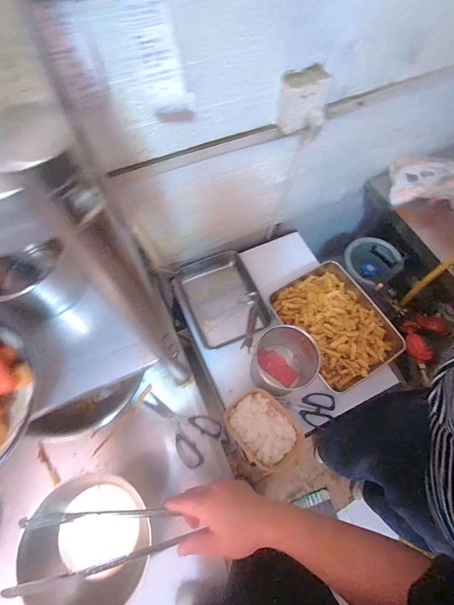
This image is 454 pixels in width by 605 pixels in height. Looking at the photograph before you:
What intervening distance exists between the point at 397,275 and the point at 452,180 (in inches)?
11.86

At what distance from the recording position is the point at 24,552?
1.349 ft

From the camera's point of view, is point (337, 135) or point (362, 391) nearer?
point (337, 135)

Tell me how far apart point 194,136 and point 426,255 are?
737 millimetres

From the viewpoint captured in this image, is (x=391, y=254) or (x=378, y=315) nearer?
(x=378, y=315)

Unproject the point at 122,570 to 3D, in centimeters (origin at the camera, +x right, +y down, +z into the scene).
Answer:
(-15.1, 38.7, 43.0)

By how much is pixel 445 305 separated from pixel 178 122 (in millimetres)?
973

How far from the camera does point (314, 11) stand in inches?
18.24

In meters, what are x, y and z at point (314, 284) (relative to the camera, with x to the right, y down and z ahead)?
(0.238, -0.049, 0.810)

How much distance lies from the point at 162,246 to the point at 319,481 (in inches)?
46.61

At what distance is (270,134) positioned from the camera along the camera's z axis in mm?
615

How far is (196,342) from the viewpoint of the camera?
2.576 feet

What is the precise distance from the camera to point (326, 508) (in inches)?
48.29

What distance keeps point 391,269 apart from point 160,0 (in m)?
0.916

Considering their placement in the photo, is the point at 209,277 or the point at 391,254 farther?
the point at 391,254

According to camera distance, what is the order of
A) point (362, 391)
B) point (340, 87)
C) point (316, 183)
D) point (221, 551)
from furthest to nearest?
point (316, 183) → point (362, 391) → point (340, 87) → point (221, 551)

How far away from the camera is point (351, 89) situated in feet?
2.018

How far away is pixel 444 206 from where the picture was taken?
2.812 feet

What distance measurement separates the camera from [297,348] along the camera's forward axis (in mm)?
775

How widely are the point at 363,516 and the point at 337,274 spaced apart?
1.056 m

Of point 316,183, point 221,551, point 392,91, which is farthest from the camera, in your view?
point 316,183

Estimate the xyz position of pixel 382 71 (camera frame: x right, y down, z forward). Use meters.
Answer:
(0.321, -0.476, 0.614)

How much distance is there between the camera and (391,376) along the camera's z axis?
2.561 feet
